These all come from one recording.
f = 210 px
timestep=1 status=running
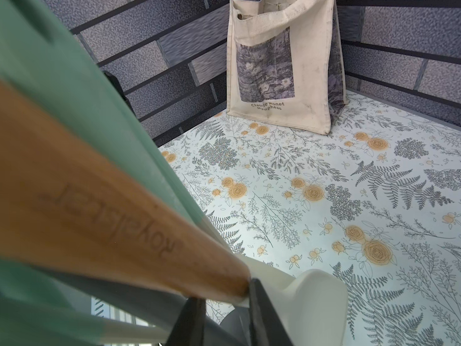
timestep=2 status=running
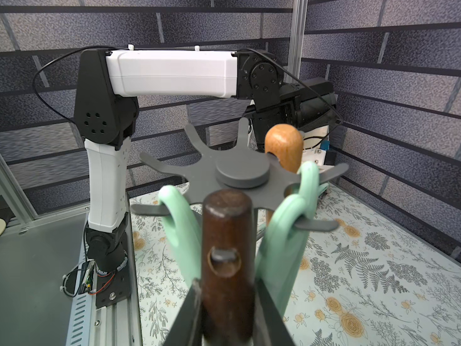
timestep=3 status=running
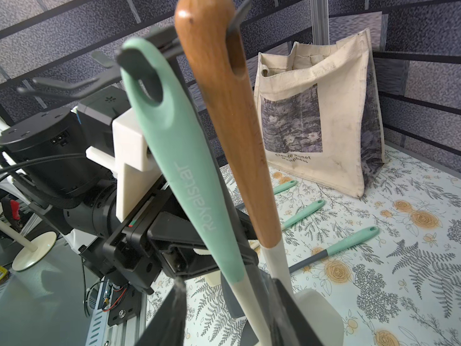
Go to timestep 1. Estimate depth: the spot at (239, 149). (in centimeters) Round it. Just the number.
62

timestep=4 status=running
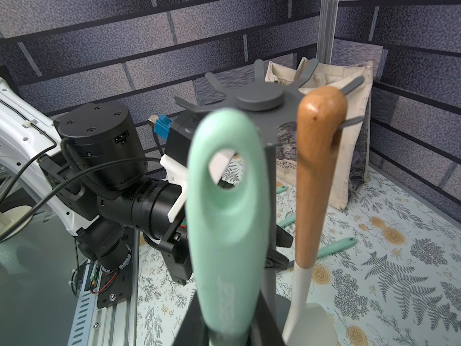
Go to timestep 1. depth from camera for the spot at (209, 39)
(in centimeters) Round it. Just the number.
69

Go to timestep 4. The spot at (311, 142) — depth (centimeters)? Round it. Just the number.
11

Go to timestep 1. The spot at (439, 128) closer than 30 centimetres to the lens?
No

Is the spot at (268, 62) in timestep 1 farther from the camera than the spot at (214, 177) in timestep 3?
Yes

